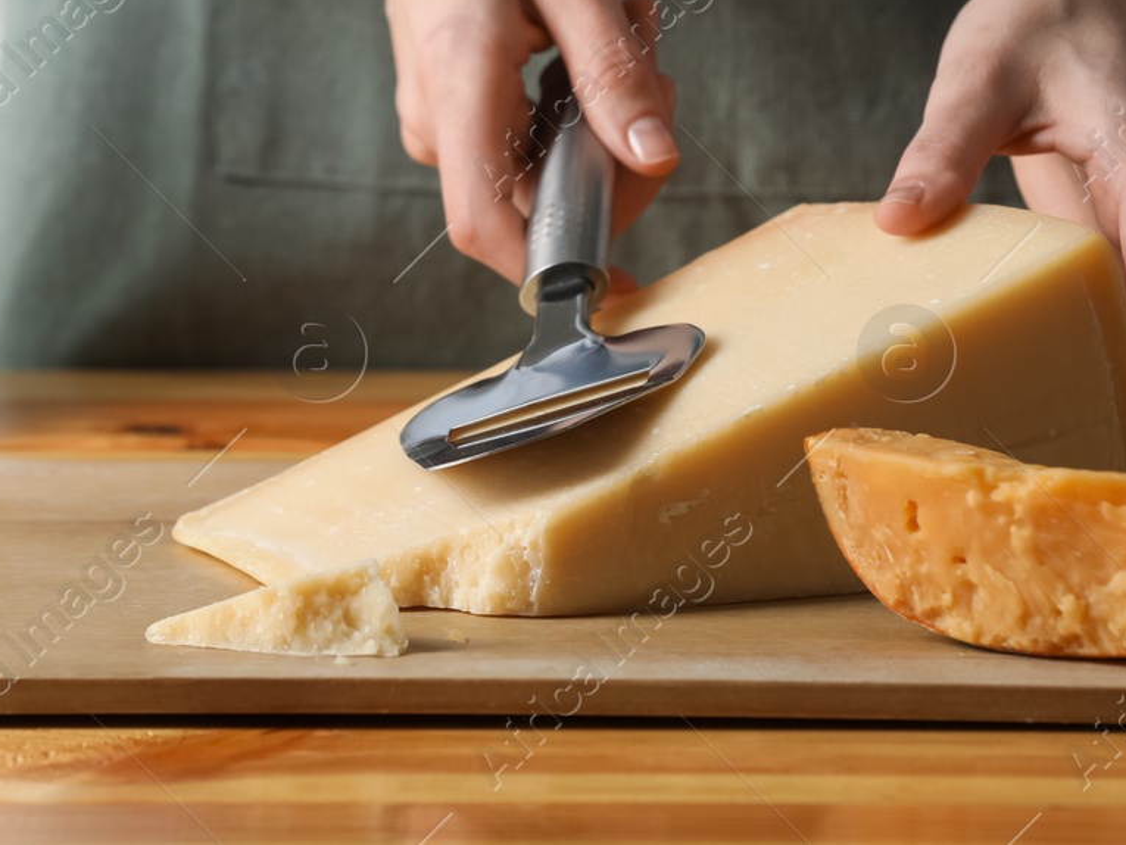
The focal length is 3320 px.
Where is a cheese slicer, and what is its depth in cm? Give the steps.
Pixel: (561, 323)
Edges: (514, 445), (604, 145)
Size in pixels = √((604 - 514)² + (445 - 145)²) = 313 px
Physical size ≈ 7.3 cm
Depth = focal length × physical size / size in pixels = 3320 × 7.3 / 313 = 77.4 cm
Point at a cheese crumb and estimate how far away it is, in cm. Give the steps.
Pixel: (298, 617)
Edges: (147, 629), (399, 608)
Size in pixels = √((399 - 147)² + (629 - 608)²) = 253 px
Physical size ≈ 5.4 cm
Depth = focal length × physical size / size in pixels = 3320 × 5.4 / 253 = 70.9 cm
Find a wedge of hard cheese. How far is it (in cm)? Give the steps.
Pixel: (738, 424)
Edges: (180, 538), (1119, 298)
Size in pixels = √((1119 - 180)² + (538 - 298)²) = 969 px
Physical size ≈ 21.9 cm
Depth = focal length × physical size / size in pixels = 3320 × 21.9 / 969 = 75.0 cm
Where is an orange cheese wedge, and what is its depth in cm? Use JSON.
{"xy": [1063, 545], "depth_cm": 69.0}
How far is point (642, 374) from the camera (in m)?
0.753
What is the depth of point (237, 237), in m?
1.000
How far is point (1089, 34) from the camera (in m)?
0.790
